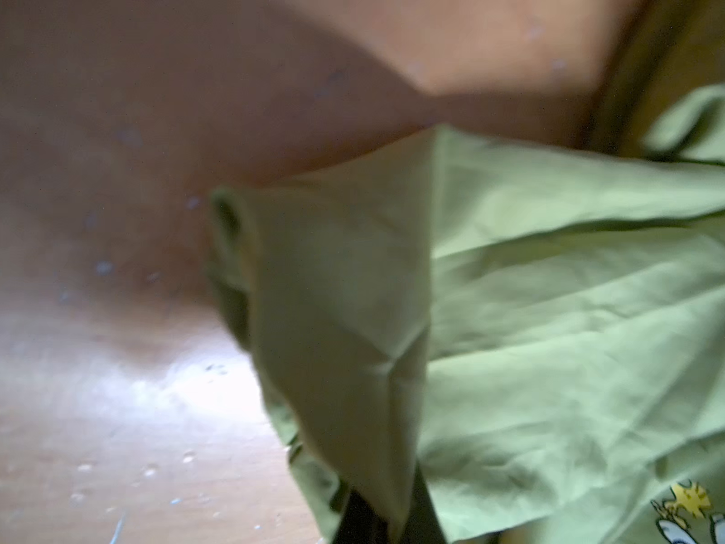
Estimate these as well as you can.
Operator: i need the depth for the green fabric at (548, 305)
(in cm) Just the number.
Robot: 10.4
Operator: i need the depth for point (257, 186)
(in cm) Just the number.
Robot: 9.0
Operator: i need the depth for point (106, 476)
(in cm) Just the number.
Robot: 9.9
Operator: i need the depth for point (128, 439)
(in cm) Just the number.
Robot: 9.8
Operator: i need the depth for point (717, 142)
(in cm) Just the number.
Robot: 9.9
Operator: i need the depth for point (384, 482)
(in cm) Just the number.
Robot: 6.7
